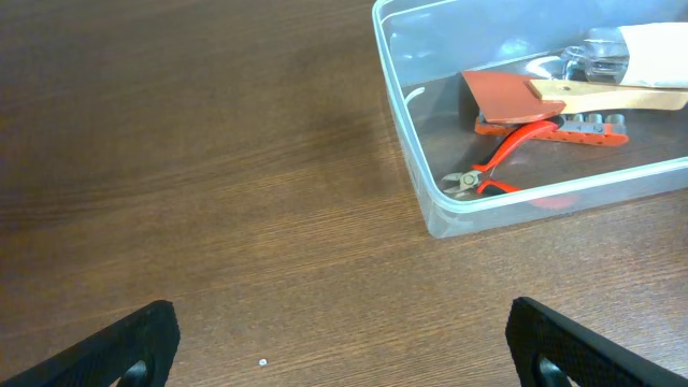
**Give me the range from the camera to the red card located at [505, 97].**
0.305 metres

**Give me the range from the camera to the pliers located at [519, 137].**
0.292 metres

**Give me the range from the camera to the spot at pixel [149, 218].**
0.329 metres

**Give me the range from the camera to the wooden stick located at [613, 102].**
0.293 metres

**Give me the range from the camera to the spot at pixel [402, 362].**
0.255 metres

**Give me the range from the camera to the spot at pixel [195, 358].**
0.274 metres

